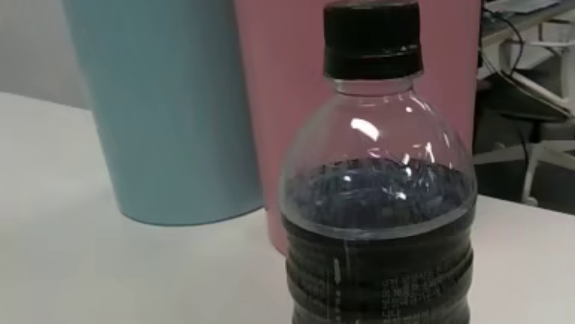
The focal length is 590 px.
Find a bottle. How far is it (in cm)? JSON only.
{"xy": [377, 212], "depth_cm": 17.6}
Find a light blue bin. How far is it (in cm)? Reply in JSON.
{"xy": [150, 20], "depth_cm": 38.6}
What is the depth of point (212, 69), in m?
0.412
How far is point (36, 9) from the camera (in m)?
1.460
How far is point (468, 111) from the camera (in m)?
0.376
